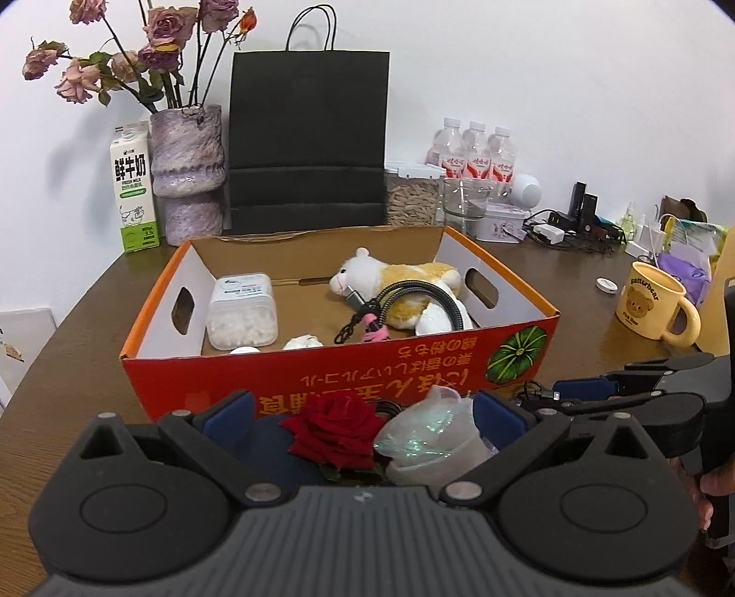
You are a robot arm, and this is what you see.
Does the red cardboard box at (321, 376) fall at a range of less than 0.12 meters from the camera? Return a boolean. false
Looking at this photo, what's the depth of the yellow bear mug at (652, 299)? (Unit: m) Roughly 0.331 meters from the viewpoint.
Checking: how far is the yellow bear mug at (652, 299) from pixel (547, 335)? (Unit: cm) Just about 23.8 centimeters.
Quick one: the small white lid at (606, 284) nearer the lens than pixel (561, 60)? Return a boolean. true
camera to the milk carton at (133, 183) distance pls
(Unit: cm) I'd estimate 46.7 centimeters.
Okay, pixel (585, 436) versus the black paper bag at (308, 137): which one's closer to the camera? Going with pixel (585, 436).
